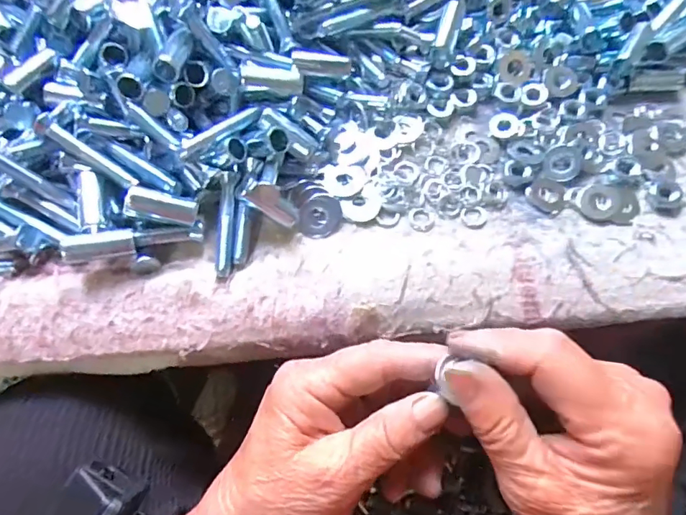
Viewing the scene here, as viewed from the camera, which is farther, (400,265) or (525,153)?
(525,153)

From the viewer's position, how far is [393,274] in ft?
0.837

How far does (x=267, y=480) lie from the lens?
0.189 metres

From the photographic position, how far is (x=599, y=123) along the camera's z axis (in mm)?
294

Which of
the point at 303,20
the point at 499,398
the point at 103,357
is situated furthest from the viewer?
the point at 303,20

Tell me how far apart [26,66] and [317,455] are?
250 mm

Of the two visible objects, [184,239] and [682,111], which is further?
[682,111]

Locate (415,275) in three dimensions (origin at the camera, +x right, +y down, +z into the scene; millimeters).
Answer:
(39, 10, 255)

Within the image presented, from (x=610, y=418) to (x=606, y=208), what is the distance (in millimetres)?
152

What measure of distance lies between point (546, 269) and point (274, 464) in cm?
16.9

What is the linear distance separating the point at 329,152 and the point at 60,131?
140 millimetres

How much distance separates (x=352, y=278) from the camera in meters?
0.253

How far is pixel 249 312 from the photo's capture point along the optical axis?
0.808 ft

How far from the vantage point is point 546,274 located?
257mm

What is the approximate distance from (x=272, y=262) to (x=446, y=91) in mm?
151

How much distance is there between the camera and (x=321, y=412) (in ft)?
0.661

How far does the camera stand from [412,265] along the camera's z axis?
0.845 ft

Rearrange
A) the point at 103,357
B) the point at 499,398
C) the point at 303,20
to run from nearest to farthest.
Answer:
the point at 499,398
the point at 103,357
the point at 303,20

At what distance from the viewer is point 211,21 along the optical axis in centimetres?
25.4

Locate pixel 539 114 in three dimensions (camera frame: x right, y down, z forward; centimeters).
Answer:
(12.1, -8.8, 29.5)

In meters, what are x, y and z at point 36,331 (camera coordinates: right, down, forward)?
(-0.155, 0.038, 0.243)

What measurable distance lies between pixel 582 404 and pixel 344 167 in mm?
173
